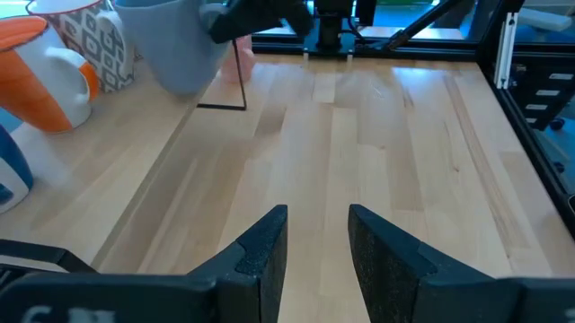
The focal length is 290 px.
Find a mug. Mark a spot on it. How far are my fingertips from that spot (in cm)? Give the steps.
Where the fingertips would meet: pixel (317, 215), depth ≈ 11.0 cm
Mug: pixel (48, 77), depth ≈ 28.8 cm
Forward = object depth - fingertip depth = 28.8 - 11.0 = 17.8 cm
Right of the fingertips ≈ -25.2 cm
Down from the fingertips ≈ -10.6 cm
Straight-line distance = √(forward² + right² + down²) = √(17.8² + (-25.2)² + (-10.6)²) = 32.6 cm
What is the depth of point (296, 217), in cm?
42.5
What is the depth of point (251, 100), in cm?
61.7
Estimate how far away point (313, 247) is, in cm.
39.3
